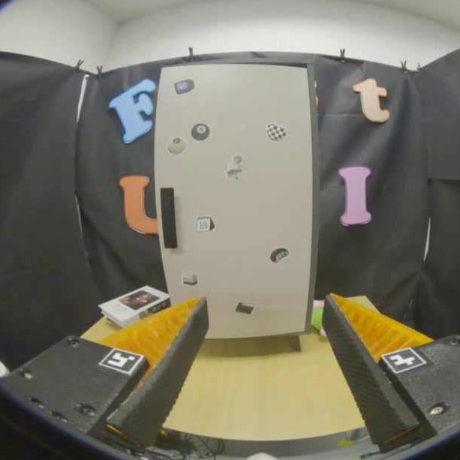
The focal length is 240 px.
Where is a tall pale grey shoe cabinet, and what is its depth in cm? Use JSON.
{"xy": [238, 195], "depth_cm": 50.5}
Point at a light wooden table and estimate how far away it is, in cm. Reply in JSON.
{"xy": [260, 383], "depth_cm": 49.3}
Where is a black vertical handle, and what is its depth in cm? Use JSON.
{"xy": [169, 217], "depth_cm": 49.0}
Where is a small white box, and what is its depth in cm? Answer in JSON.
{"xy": [135, 303], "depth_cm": 73.9}
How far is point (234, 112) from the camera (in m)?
0.485
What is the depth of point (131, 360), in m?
0.069
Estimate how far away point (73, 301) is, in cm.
81.1
